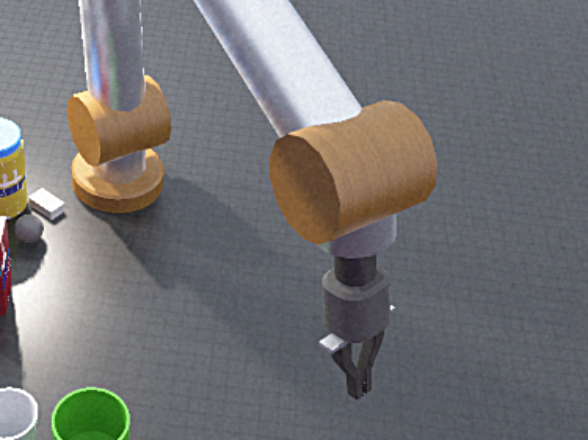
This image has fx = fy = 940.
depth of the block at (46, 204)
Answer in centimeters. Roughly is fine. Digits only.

132

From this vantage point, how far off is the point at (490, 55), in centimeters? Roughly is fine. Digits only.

180

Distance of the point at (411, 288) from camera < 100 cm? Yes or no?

no

